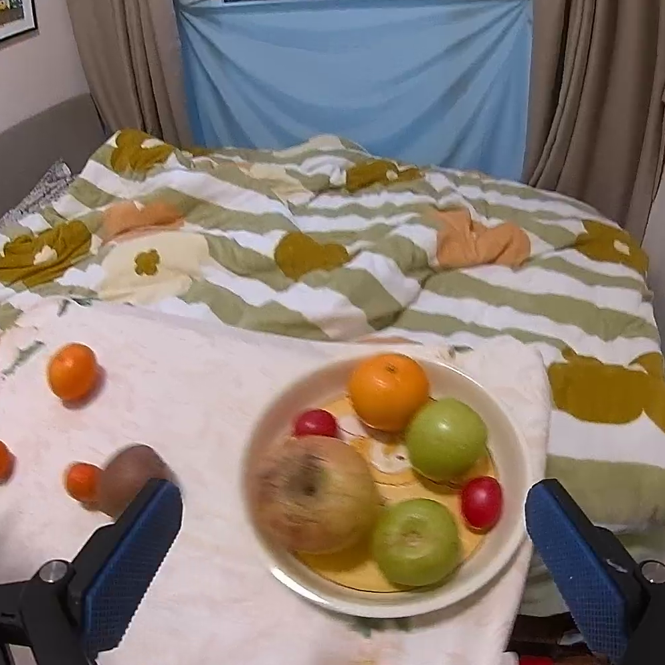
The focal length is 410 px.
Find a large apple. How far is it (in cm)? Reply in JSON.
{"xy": [448, 434], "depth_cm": 25.2}
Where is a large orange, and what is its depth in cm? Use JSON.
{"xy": [389, 385], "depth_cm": 28.1}
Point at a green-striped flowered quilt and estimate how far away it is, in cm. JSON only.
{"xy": [626, 446], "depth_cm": 39.3}
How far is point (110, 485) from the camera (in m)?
0.247
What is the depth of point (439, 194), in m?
0.973
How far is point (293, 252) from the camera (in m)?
0.762
